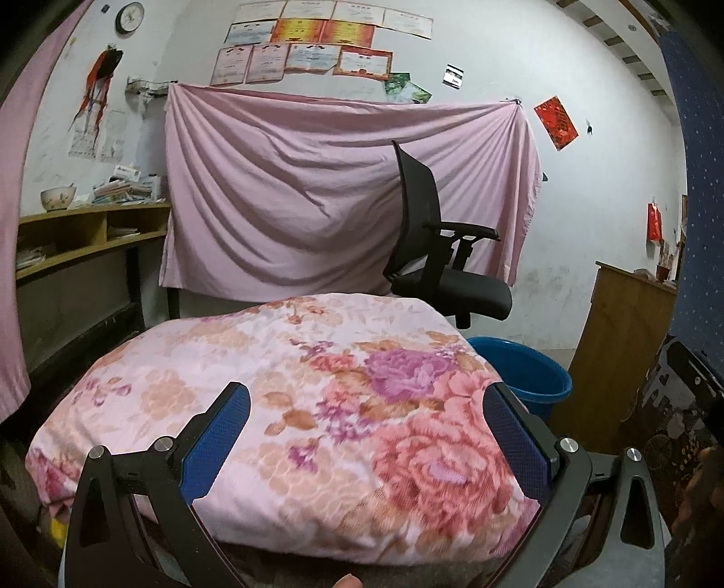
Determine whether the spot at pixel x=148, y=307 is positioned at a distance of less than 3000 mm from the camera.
yes
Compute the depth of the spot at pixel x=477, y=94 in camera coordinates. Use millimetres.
roughly 1115 mm
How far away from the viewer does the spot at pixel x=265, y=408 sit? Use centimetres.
roughly 25.4 cm
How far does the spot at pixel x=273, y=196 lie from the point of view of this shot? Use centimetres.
roughly 112.5 cm
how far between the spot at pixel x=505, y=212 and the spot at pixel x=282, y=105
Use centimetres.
roughly 123.0 cm
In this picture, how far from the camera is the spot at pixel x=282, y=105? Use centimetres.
roughly 98.1 cm
